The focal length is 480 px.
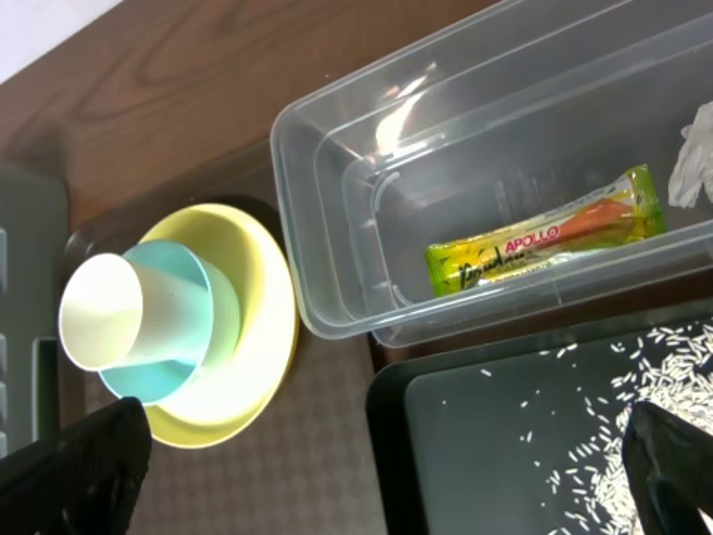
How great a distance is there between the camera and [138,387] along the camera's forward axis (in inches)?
14.26

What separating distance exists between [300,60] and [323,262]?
222mm

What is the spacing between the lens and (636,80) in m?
0.283

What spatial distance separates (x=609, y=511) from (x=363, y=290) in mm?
189

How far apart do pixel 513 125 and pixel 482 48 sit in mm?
80

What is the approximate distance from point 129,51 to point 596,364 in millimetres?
516

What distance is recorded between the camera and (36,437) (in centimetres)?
42.0

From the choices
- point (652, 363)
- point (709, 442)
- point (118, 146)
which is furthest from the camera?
point (118, 146)

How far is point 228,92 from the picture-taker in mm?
432

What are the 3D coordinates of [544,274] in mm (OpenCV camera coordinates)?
(88, 3, 220)

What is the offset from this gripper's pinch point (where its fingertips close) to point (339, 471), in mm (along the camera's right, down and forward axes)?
(-16, 104, 232)

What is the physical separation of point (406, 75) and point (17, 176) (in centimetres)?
41.1

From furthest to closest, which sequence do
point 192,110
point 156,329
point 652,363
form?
point 192,110 > point 156,329 > point 652,363

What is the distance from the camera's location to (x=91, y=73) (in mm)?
523

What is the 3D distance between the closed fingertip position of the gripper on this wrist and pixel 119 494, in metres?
0.047

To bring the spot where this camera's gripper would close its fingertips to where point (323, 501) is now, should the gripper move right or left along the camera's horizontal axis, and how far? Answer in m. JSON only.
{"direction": "left", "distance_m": 0.027}

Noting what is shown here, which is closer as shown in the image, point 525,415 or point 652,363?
point 652,363

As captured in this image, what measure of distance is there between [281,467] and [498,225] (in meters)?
0.227

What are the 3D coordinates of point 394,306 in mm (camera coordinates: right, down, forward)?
(26, 27, 326)

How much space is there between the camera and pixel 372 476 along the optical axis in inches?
12.40

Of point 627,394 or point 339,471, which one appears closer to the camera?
point 627,394

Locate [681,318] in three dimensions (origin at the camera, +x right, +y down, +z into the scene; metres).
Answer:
(0.178, 0.028, 0.253)

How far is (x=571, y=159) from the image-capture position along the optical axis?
293 millimetres

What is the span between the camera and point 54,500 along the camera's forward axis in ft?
0.225

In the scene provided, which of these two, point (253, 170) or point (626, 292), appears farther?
point (253, 170)

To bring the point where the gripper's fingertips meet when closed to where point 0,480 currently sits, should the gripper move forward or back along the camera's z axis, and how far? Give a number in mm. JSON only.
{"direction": "back", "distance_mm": 34}

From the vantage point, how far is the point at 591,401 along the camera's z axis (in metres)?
0.267
